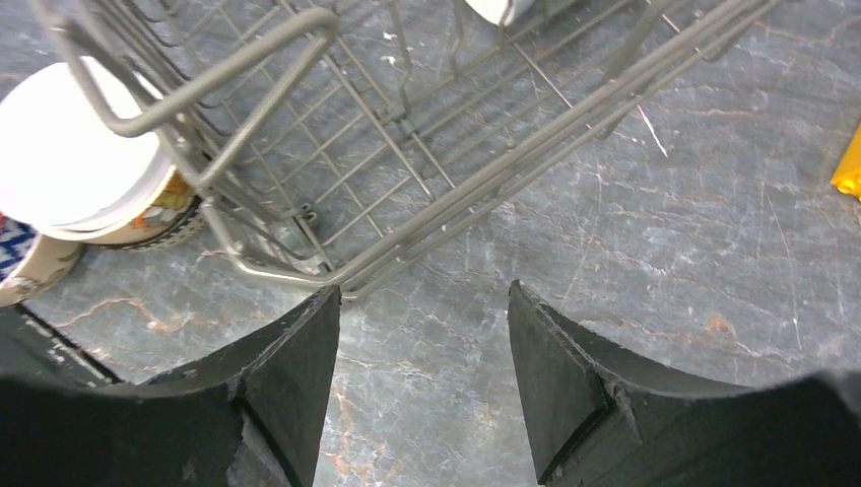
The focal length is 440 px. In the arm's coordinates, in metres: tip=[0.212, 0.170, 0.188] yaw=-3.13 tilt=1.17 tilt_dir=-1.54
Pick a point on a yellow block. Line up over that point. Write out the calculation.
Yellow block: at (851, 167)
Where the gripper would land: (438, 335)
Error right in the image ≈ 0.308 m
Error up in the image ≈ 0.120 m
Image right, in the arm's axes = (cos(yaw), sin(yaw)) = (cos(-3.13), sin(-3.13)) = (-1.000, -0.012)
Image up, in the arm's axes = (-sin(yaw), cos(yaw)) = (0.012, -1.000)
Move = error right · image right + error up · image up = 0.308 · (-1.000, -0.012) + 0.120 · (0.012, -1.000) = (-0.307, -0.124) m
Goal = tip + move = (0.212, 0.170) + (-0.307, -0.124) = (-0.095, 0.046) m
Length of the move = √((-0.307)² + (-0.124)²) = 0.331 m
Lined up already (within 0.02 m)? 0.331 ≥ 0.02, so no
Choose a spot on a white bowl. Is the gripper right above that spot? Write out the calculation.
White bowl: at (71, 152)
Where the gripper would land: (438, 335)
Error right in the image ≈ -0.211 m
Error up in the image ≈ 0.096 m
Image right, in the arm's axes = (cos(yaw), sin(yaw)) = (cos(-3.13), sin(-3.13)) = (-1.000, -0.012)
Image up, in the arm's axes = (-sin(yaw), cos(yaw)) = (0.012, -1.000)
Move = error right · image right + error up · image up = -0.211 · (-1.000, -0.012) + 0.096 · (0.012, -1.000) = (0.212, -0.093) m
Goal = tip + move = (0.212, 0.170) + (0.212, -0.093) = (0.424, 0.077) m
Length of the move = √(0.212² + (-0.093)²) = 0.232 m
Lined up (within 0.02 m)? 0.232 ≥ 0.02, so no
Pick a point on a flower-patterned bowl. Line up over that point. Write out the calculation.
Flower-patterned bowl: at (152, 218)
Where the gripper would land: (438, 335)
Error right in the image ≈ -0.172 m
Error up in the image ≈ 0.064 m
Image right, in the arm's axes = (cos(yaw), sin(yaw)) = (cos(-3.13), sin(-3.13)) = (-1.000, -0.012)
Image up, in the arm's axes = (-sin(yaw), cos(yaw)) = (0.012, -1.000)
Move = error right · image right + error up · image up = -0.172 · (-1.000, -0.012) + 0.064 · (0.012, -1.000) = (0.173, -0.062) m
Goal = tip + move = (0.212, 0.170) + (0.173, -0.062) = (0.385, 0.108) m
Length of the move = √(0.173² + (-0.062)²) = 0.184 m
Lined up already (within 0.02 m)? 0.184 ≥ 0.02, so no
